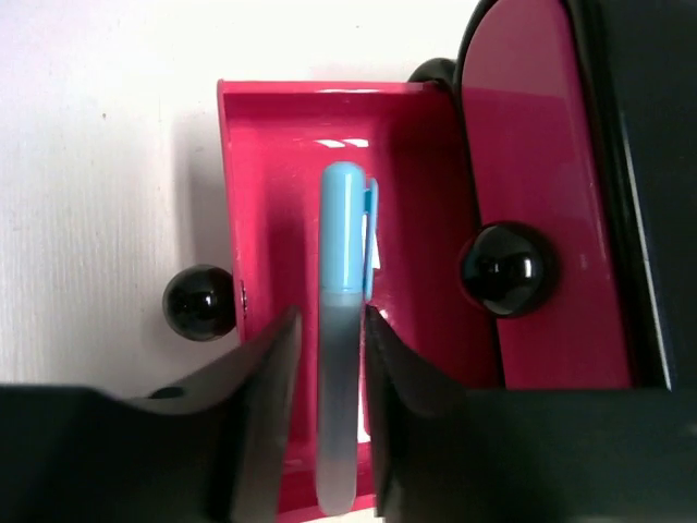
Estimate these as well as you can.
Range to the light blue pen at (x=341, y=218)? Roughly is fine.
134 mm
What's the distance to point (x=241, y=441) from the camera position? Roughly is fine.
67 mm
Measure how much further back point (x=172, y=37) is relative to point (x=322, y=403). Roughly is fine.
115 mm
